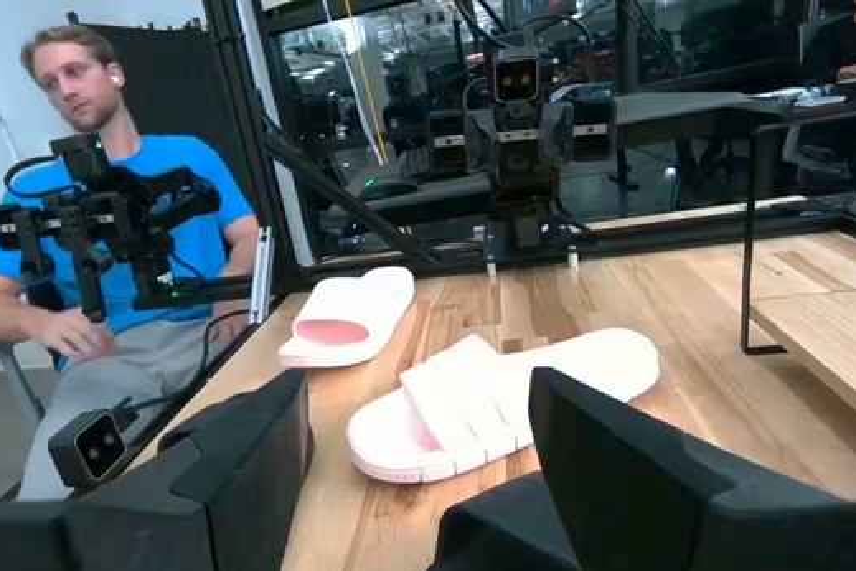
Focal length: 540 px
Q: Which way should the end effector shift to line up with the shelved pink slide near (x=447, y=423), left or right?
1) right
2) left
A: 1)
